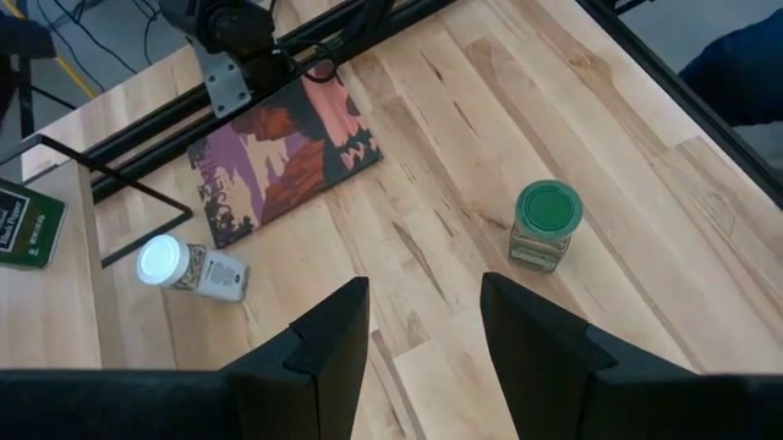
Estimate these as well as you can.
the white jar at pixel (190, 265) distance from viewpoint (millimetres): 349
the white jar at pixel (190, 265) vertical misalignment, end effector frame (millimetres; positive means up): -99
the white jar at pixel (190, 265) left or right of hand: left
